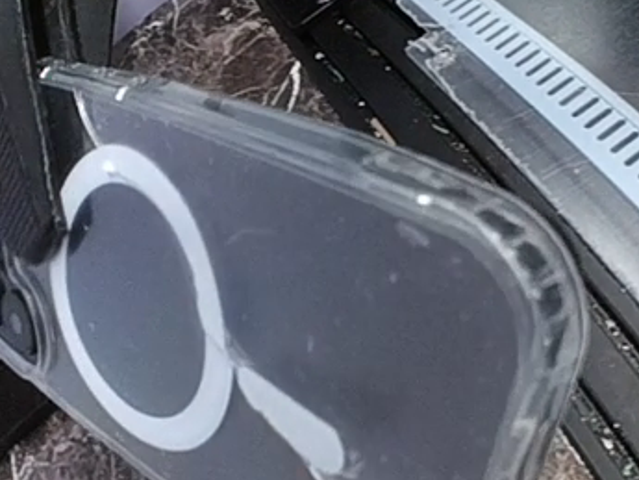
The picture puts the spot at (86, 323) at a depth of 11.9 centimeters.
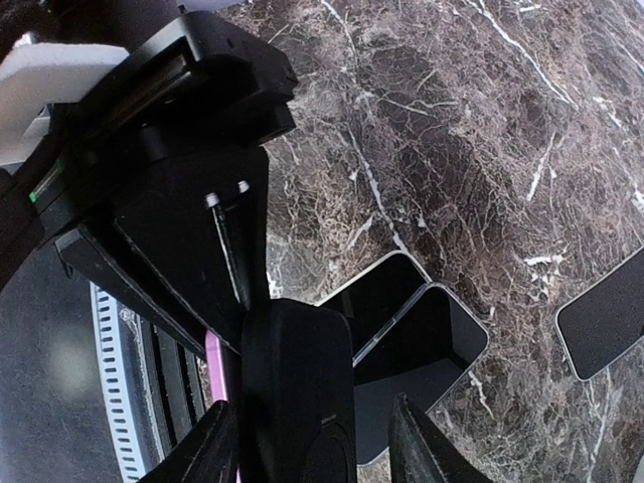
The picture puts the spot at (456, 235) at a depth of 26.8 centimeters.
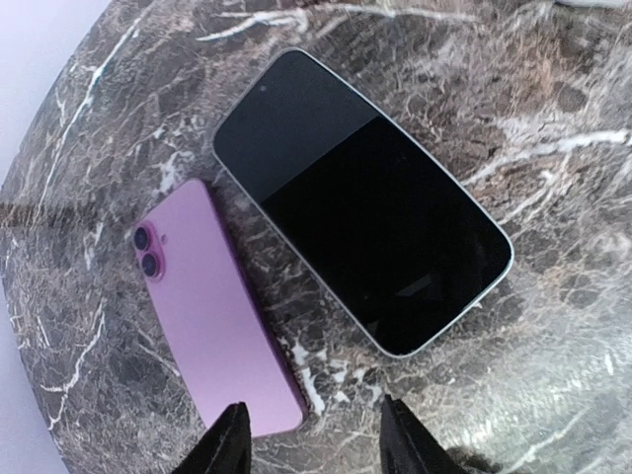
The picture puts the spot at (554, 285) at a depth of 11.4 centimeters.
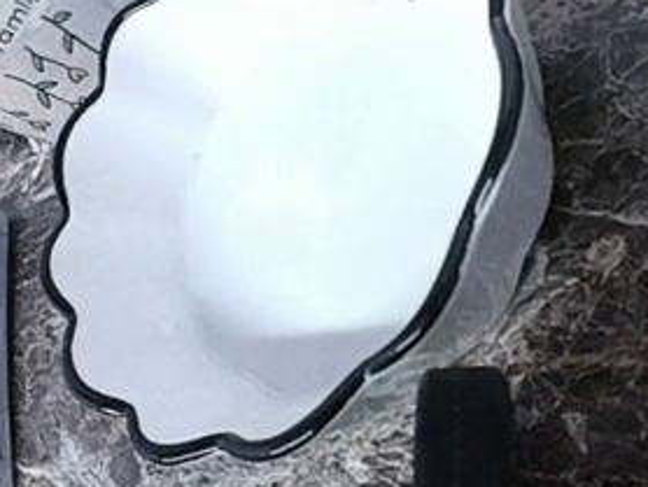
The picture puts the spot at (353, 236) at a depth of 18.8 centimeters.
